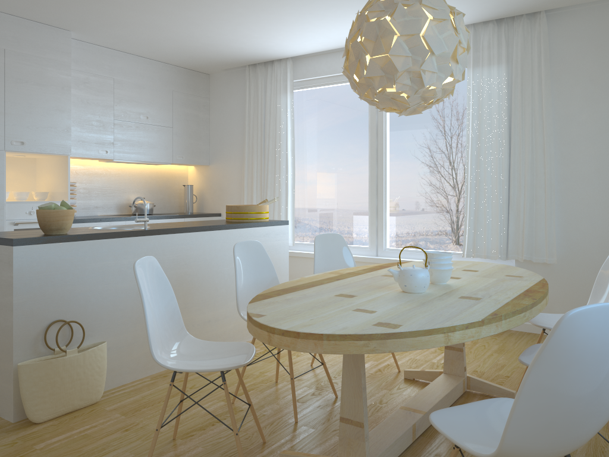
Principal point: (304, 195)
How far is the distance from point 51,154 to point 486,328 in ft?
13.8

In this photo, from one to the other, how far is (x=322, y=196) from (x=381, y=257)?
1.00 meters

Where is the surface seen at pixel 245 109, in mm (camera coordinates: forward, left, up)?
(6225, 693, 1010)

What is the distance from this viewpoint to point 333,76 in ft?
18.7

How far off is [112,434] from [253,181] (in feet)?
12.5

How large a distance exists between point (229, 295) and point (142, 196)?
2727mm

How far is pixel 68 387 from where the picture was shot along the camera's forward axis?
2805 millimetres

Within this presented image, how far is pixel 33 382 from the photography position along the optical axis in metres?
2.67

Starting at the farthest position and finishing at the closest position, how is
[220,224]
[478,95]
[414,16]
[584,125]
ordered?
[478,95] → [584,125] → [220,224] → [414,16]

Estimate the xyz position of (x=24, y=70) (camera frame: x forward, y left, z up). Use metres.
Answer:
(4.55, 2.42, 1.08)

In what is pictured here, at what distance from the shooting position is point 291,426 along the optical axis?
2675 millimetres

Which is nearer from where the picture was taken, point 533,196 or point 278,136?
point 533,196

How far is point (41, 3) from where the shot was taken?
4.19 m

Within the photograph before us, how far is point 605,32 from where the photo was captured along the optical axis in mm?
4188

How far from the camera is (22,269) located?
2.75 meters

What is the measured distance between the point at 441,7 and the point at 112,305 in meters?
2.50

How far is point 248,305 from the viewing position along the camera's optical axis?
2135 mm

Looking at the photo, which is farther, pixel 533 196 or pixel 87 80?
pixel 87 80

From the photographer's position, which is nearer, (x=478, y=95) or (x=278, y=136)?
(x=478, y=95)

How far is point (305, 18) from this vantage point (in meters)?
4.55

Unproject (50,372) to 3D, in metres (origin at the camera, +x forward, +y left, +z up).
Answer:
(2.73, 1.32, -0.92)

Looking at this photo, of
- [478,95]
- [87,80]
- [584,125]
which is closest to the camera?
[584,125]

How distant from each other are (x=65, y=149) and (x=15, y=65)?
2.69 ft
